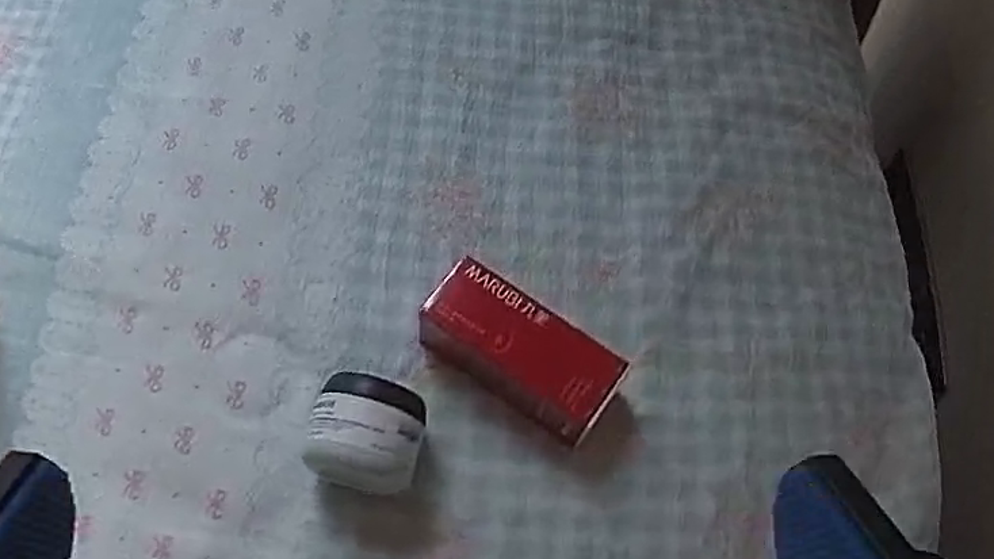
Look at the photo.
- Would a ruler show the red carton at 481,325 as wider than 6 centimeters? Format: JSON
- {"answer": false}
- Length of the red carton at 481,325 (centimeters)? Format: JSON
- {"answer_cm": 10.1}
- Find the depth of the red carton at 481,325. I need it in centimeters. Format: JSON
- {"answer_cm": 40.6}
